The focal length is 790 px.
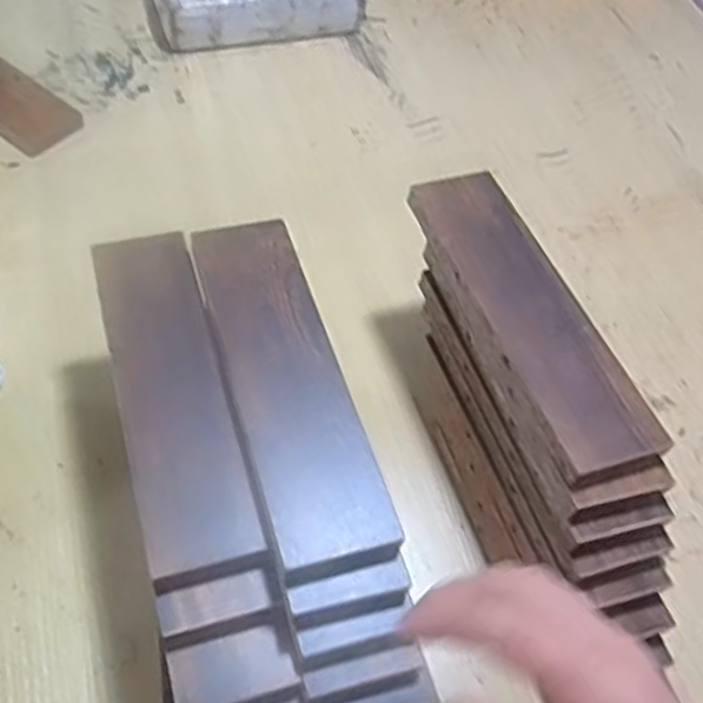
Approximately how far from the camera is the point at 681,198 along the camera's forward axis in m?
0.772

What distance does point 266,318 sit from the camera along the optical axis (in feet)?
1.472

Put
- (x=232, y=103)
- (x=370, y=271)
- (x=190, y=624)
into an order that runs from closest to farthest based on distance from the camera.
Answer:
1. (x=190, y=624)
2. (x=370, y=271)
3. (x=232, y=103)

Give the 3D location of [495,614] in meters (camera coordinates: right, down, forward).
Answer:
(0.050, 0.093, 0.297)

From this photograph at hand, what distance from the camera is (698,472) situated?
0.603 meters

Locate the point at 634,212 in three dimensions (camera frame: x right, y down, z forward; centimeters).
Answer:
(25.9, -13.1, 75.0)

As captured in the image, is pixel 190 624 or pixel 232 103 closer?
pixel 190 624

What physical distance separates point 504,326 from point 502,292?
2.4cm

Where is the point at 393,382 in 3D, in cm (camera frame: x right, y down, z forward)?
(3.1, 2.2, 60.7)

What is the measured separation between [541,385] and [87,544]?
0.301 m

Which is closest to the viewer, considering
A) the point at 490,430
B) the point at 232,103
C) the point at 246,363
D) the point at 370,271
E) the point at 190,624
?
the point at 190,624

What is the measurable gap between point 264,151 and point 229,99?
0.082 m

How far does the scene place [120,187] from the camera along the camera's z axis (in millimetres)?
676

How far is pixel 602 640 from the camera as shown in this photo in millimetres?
306

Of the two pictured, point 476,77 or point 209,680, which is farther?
point 476,77

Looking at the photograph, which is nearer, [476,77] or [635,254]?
[635,254]

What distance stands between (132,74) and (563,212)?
0.444m

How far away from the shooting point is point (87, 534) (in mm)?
512

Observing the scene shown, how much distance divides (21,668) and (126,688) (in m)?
0.063

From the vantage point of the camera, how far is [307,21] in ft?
2.654

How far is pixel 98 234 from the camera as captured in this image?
63.9cm

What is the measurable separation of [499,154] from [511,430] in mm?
364

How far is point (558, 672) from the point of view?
11.32 inches
